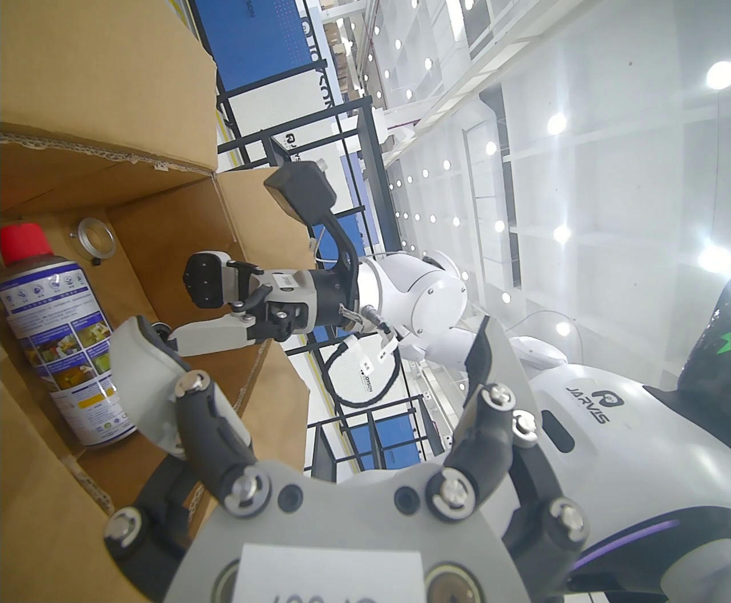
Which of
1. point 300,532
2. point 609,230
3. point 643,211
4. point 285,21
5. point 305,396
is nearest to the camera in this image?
point 300,532

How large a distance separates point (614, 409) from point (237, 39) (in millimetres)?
3657

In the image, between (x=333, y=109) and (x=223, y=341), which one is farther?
(x=333, y=109)

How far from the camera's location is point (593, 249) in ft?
12.169

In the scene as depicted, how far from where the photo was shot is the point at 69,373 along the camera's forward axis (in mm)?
201

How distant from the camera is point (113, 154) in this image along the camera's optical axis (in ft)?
0.560

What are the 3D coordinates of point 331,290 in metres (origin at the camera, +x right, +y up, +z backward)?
(-0.016, 0.014, -0.250)

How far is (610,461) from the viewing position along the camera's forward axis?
28.5cm

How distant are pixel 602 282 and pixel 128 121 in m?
5.138

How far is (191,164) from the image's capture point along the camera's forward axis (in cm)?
26.8

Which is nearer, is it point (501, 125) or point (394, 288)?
point (394, 288)

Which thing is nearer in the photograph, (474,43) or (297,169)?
(297,169)

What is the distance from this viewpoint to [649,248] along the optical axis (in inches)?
119.79

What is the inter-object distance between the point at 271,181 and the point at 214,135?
17.7cm

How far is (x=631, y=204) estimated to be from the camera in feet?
10.175

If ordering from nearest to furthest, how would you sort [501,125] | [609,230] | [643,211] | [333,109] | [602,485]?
1. [602,485]
2. [333,109]
3. [643,211]
4. [609,230]
5. [501,125]

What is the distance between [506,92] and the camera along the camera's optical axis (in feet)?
14.293

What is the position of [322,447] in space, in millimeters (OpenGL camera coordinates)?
(-162, -854, -1636)

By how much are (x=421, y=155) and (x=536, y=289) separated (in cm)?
381.7

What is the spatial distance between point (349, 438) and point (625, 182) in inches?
184.67

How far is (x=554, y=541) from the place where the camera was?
0.056 m

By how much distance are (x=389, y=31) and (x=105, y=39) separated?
20.567 ft

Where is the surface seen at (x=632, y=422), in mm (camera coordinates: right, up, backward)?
(339, -139, -301)
